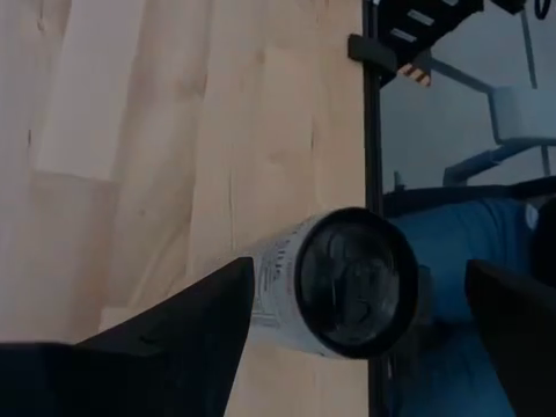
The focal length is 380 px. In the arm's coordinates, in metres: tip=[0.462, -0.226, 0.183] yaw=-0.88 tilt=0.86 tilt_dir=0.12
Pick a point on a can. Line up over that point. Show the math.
Can: at (334, 284)
Where the gripper would land: (319, 290)
Offset right in the image: about 0.007 m
Offset up in the image: about 0.002 m
Image right, in the arm's axes = (cos(yaw), sin(yaw)) = (cos(-0.88), sin(-0.88)) = (0.637, -0.771)
Image up, in the arm's axes = (-sin(yaw), cos(yaw)) = (0.771, 0.637)
Move = offset right * image right + offset up * image up = 0.007 * (0.637, -0.771) + 0.002 * (0.771, 0.637) = (0.006, -0.004) m
Goal = tip + move = (0.462, -0.226) + (0.006, -0.004) = (0.468, -0.230) m
Length of the move = sqrt(0.006^2 + (-0.004)^2) = 0.007 m
Already lined up (within 0.02 m)? 0.007 < 0.02, so yes
